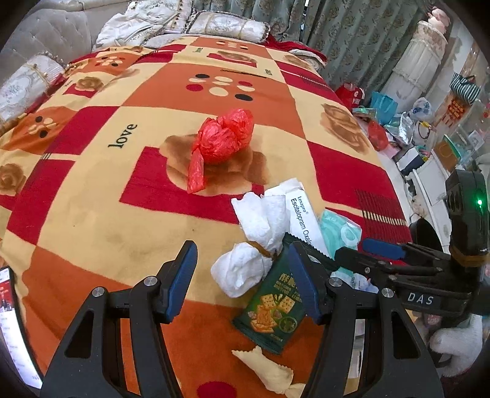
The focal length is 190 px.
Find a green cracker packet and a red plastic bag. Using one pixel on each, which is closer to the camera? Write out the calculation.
Green cracker packet: at (271, 309), depth ≈ 13.1 cm
Red plastic bag: at (223, 137), depth ≈ 19.3 cm
Compare the depths: 13.1 < 19.3
Closer: green cracker packet
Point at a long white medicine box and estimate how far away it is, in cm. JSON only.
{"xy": [303, 220], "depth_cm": 16.8}
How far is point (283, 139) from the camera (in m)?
0.285
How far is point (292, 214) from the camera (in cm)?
16.9
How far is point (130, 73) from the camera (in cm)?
33.3
